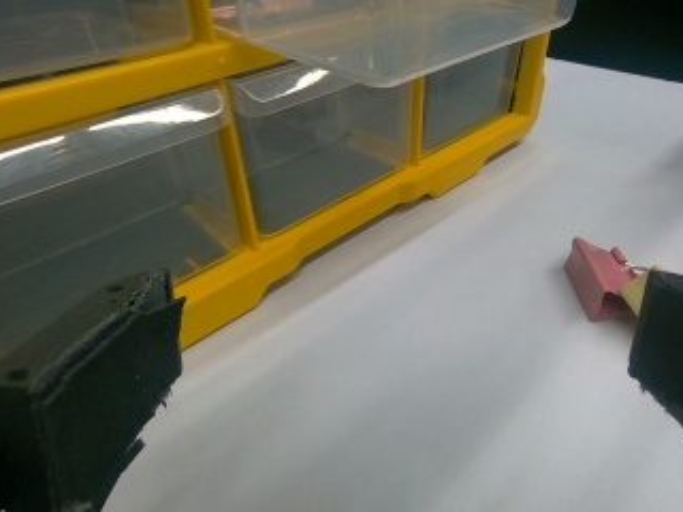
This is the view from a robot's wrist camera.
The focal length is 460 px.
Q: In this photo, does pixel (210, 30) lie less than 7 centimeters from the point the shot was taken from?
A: No
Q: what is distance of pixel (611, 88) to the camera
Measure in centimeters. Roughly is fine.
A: Approximately 45 centimeters
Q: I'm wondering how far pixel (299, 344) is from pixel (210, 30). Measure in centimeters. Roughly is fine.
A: Approximately 13 centimeters
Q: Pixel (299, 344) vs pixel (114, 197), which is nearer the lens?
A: Pixel (114, 197)
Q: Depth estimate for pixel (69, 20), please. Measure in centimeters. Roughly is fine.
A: Approximately 14 centimeters
